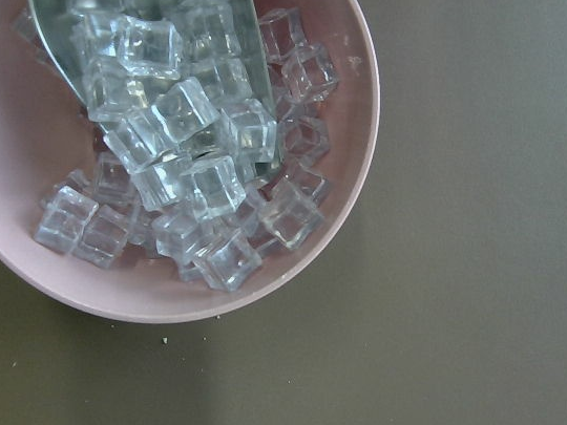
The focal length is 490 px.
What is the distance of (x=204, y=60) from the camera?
227mm

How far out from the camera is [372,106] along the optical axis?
0.220 m

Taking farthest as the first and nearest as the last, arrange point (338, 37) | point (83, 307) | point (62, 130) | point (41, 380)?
point (41, 380), point (62, 130), point (338, 37), point (83, 307)

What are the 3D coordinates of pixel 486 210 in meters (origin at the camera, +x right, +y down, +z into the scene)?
(0.132, -0.001, 0.317)

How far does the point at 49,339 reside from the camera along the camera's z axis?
1.030 feet

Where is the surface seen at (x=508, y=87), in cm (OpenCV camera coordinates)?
(14.7, -8.1, 31.7)

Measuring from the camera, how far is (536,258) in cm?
31.7

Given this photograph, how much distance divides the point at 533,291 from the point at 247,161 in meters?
0.215

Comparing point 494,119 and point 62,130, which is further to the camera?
point 494,119

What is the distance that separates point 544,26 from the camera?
1.043 ft

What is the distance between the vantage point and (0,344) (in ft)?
1.029

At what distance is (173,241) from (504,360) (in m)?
0.228

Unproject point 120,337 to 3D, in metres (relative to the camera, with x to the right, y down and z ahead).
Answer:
(-0.106, 0.081, 0.314)

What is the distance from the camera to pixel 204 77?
22.6cm

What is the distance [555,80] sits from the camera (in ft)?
1.042

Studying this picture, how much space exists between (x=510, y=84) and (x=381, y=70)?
0.085 m

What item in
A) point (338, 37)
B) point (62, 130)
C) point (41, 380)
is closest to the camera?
point (338, 37)

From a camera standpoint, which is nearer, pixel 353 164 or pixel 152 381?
pixel 353 164

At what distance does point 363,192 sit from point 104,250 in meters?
0.162

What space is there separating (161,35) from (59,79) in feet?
0.322

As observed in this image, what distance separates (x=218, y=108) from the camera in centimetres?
22.6

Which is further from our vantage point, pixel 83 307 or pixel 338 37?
pixel 338 37

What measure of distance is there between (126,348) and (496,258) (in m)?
0.248
